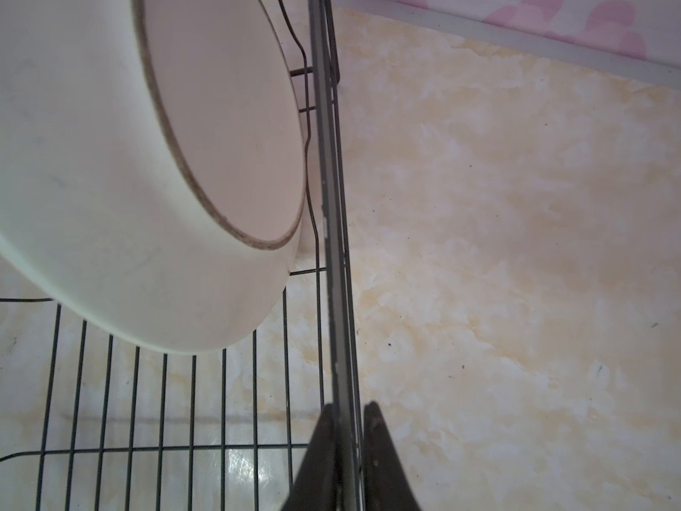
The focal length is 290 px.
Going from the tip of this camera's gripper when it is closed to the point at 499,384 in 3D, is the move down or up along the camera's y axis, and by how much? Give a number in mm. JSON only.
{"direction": "down", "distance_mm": 37}

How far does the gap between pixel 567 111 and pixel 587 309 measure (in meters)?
0.150

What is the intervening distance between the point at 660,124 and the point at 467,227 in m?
0.163

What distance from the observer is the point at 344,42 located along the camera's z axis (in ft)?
0.927

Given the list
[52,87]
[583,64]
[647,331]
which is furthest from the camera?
[583,64]

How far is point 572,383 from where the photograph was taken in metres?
0.195

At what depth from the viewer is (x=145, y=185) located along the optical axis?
3.31 inches

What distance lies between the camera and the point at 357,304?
0.234m

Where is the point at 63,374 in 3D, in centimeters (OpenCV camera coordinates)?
(-26.1, 10.5, 27.6)

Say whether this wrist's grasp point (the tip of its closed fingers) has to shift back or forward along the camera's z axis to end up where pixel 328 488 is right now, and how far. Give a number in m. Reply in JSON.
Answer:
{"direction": "back", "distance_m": 0.031}

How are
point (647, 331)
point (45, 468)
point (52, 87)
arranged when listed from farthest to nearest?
1. point (45, 468)
2. point (647, 331)
3. point (52, 87)

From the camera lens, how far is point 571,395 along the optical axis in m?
0.194

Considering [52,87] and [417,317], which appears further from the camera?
[417,317]

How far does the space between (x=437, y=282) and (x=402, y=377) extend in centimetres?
7.4

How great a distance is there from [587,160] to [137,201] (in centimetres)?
29.2

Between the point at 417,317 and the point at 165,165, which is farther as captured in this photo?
the point at 417,317

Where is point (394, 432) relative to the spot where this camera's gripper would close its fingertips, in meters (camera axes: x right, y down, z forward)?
(0.039, 0.073, 0.118)

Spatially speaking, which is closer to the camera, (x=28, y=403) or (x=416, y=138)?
(x=416, y=138)

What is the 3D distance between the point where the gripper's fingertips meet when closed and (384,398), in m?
0.138

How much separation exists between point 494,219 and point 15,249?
25.3 cm

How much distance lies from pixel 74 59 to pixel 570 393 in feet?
0.946

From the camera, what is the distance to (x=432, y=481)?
0.201 meters

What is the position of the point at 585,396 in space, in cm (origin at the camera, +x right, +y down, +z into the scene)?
(17.0, 9.2, 19.2)

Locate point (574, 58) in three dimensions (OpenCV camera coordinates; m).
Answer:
(0.199, -0.157, 0.237)

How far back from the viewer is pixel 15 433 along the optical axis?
0.900ft

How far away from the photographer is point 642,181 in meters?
0.209

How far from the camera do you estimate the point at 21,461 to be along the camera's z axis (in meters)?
0.267
